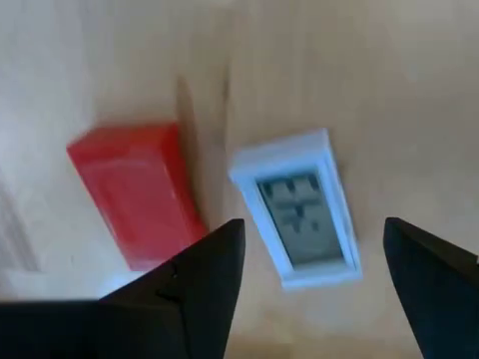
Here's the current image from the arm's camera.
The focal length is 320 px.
- If the gripper needs to reach the red block located at (135,194), does it go right or left from the camera's viewpoint?
= left
- Would a rule saying the gripper must be to the left of the red block located at (135,194), in the camera's view, be satisfied?
= no
